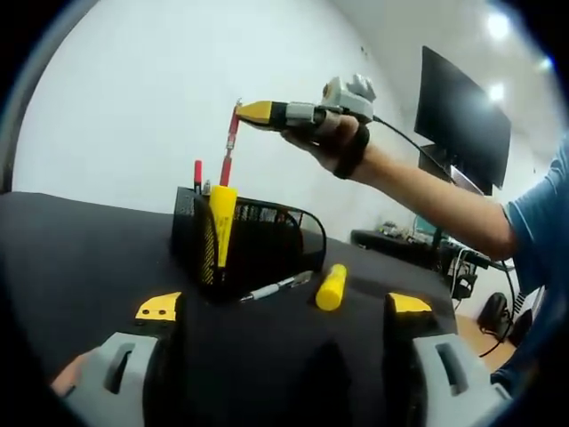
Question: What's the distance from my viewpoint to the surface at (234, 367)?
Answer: 8.8 centimeters

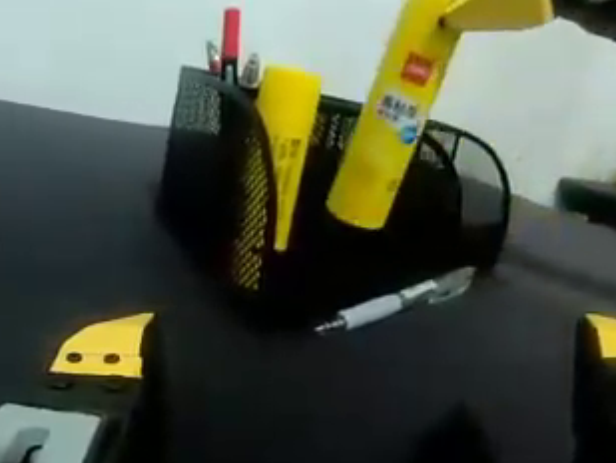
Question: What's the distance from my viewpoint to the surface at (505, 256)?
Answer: 34.4 centimeters

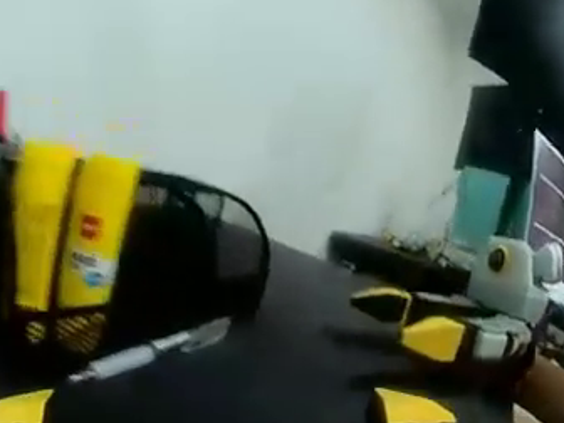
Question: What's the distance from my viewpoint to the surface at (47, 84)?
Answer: 44.9 centimeters

